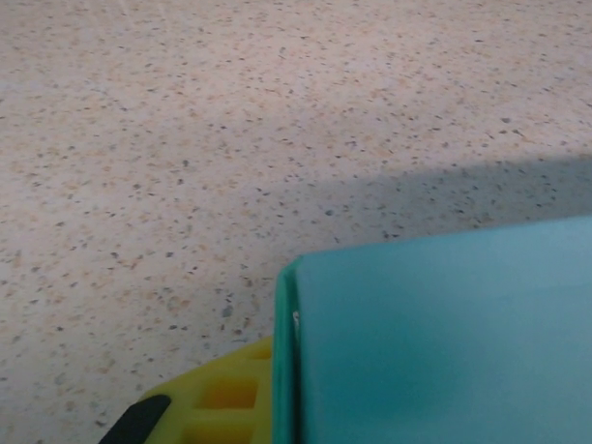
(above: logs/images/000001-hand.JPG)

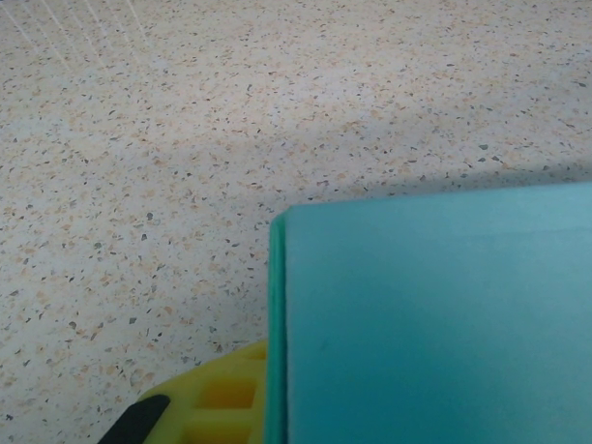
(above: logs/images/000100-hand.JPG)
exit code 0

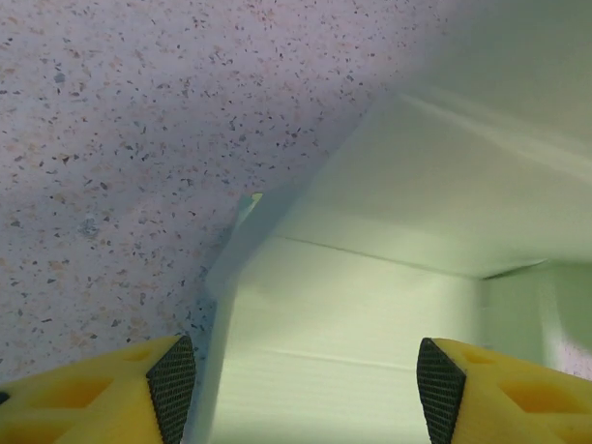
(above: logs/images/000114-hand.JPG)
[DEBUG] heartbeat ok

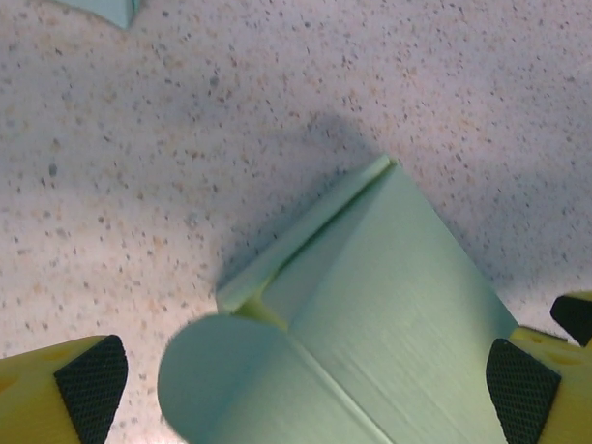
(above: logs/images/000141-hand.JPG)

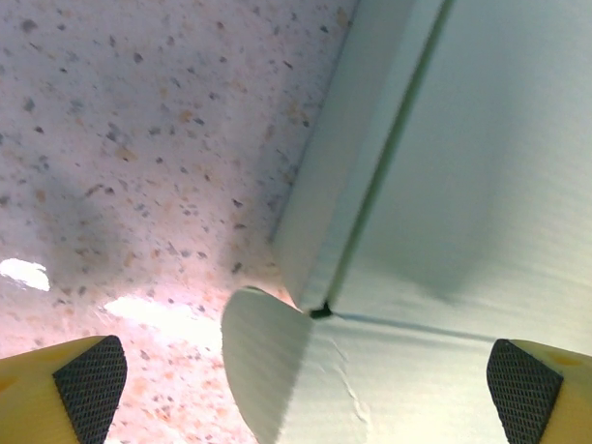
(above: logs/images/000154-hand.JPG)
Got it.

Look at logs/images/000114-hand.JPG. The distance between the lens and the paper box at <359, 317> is 7.4 in.
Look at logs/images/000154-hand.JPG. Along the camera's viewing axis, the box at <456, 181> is 3.7 in out.
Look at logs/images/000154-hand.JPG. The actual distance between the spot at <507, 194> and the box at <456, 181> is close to 0.8 in.
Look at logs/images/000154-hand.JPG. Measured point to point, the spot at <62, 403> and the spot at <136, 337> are 1.9 in apart.
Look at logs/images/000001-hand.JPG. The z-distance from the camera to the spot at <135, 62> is 9.6 in.
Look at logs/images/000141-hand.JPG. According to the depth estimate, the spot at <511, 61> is 9.9 in from the camera.
